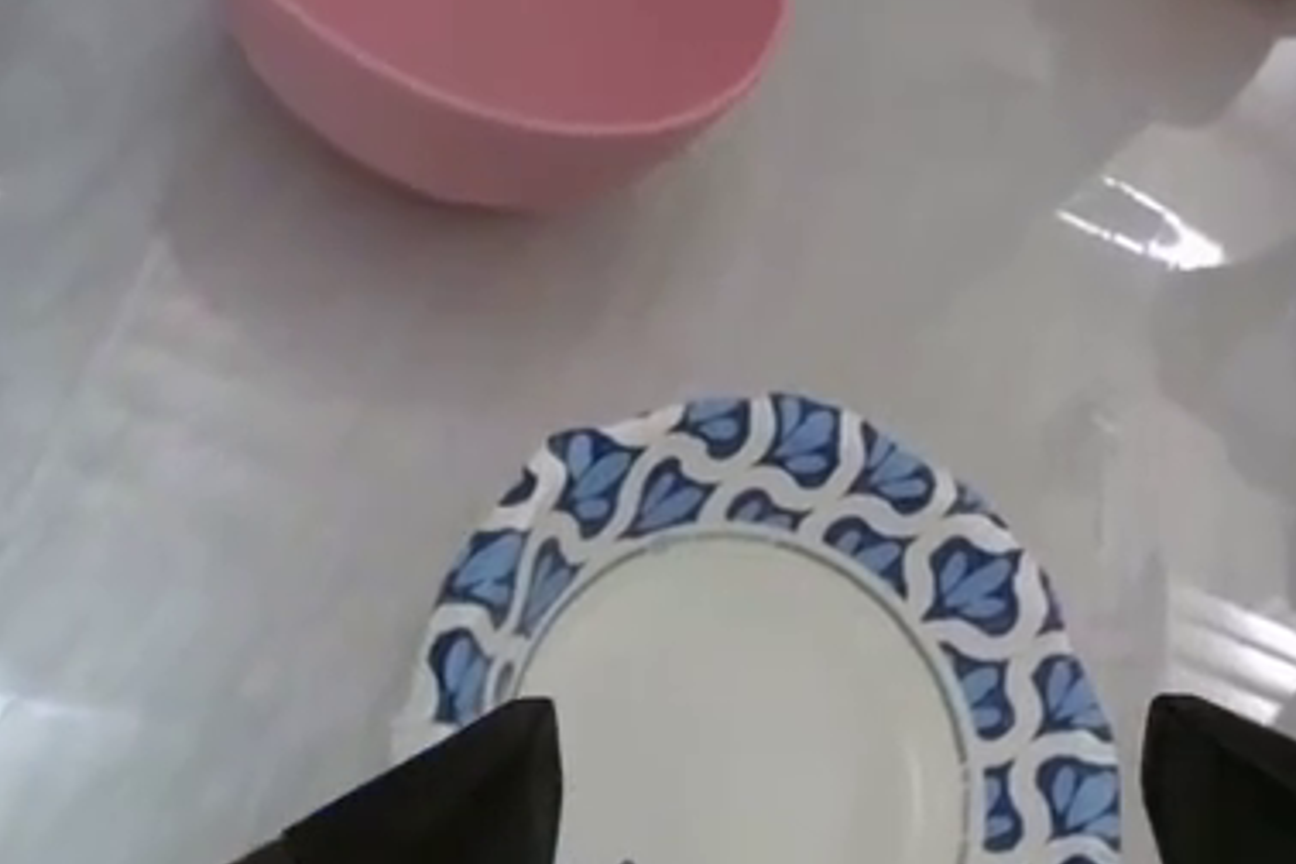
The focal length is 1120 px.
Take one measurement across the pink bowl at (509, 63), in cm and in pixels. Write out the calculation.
Actual span ≈ 12.2 cm
Edges: (255, 70), (759, 70)
Span in the image = 759 - 255 = 504 px
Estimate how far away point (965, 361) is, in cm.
38.2
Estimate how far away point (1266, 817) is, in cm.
8.5
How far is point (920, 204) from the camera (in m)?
0.40
